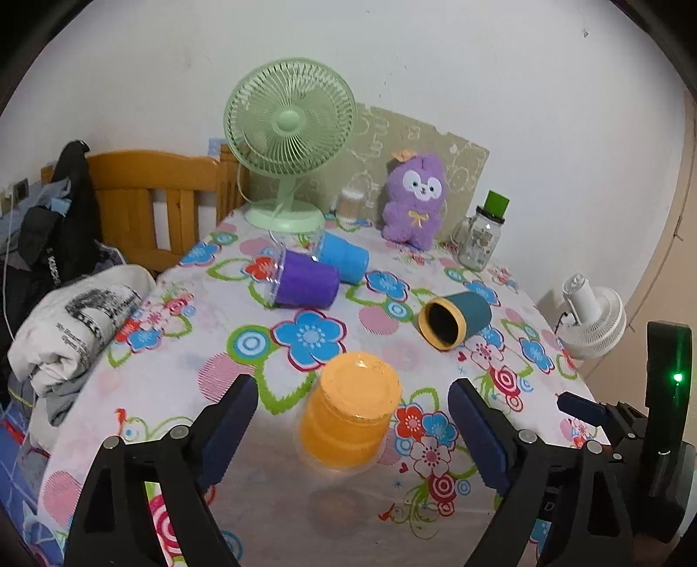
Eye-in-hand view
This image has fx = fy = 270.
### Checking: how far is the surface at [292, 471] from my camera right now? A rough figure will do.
approximately 17 cm

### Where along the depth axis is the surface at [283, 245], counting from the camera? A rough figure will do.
approximately 45 cm

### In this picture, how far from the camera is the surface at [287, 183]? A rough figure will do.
approximately 49 cm

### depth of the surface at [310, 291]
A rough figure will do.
approximately 30 cm

